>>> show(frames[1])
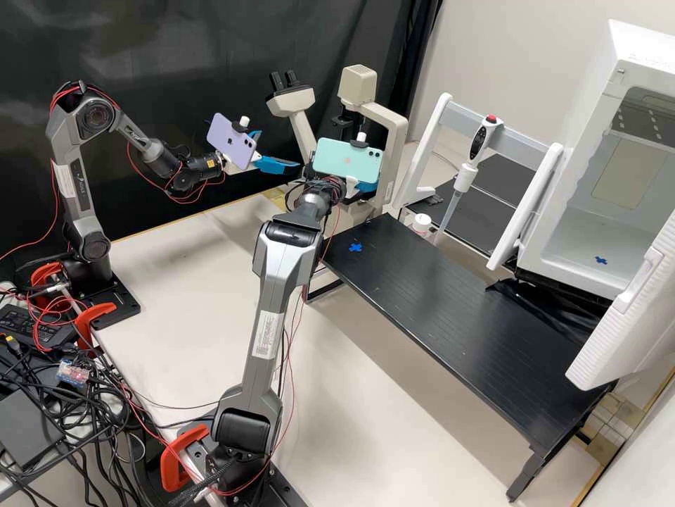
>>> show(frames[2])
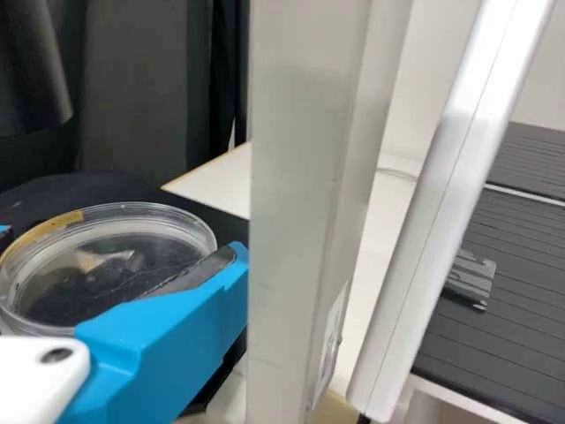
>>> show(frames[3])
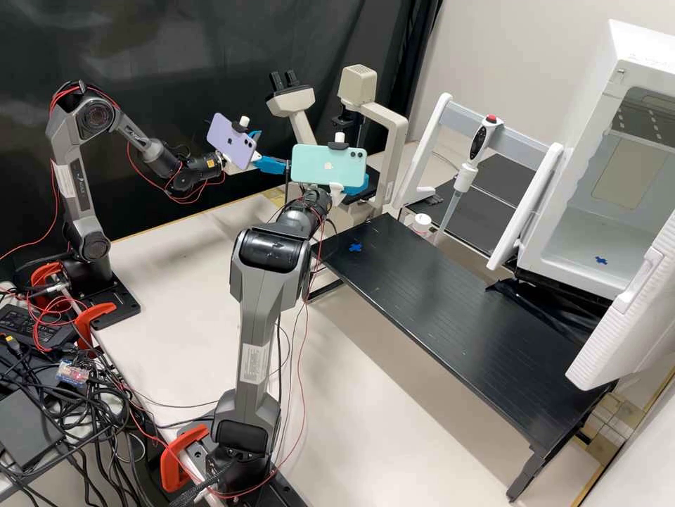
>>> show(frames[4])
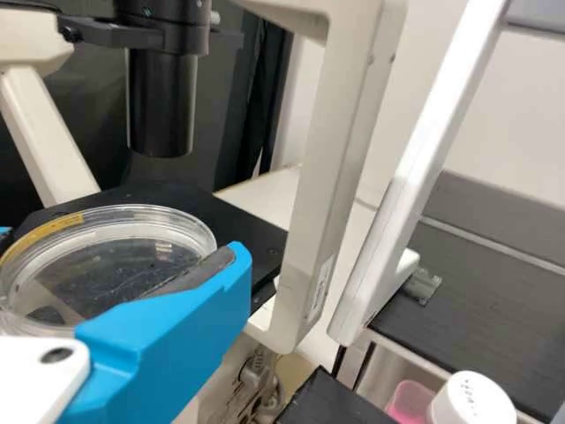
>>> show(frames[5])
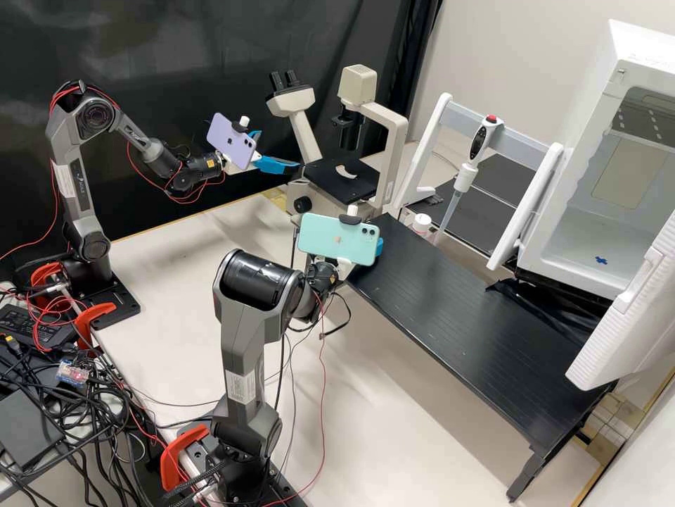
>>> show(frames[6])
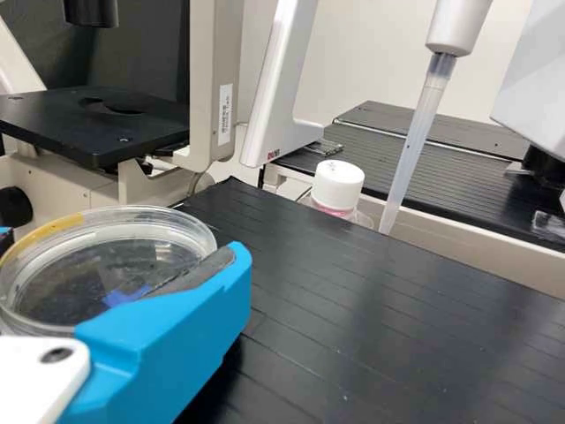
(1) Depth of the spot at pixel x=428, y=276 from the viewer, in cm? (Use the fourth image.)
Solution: Around 40.8 cm
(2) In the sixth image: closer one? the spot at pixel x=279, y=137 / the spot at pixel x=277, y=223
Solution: The spot at pixel x=277, y=223
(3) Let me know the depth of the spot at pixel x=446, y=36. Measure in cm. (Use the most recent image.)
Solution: Around 27.2 cm
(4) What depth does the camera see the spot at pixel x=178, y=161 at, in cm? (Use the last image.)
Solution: Around 35.2 cm
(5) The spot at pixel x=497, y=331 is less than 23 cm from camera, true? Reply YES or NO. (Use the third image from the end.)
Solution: NO
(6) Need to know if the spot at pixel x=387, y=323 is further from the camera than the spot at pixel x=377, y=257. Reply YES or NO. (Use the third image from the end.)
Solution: YES
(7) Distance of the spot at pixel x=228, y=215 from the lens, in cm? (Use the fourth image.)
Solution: Around 39.4 cm
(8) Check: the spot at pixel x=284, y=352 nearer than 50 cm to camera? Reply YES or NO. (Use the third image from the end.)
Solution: YES
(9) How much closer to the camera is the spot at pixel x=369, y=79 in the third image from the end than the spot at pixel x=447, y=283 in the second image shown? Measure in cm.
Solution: 5.2 cm
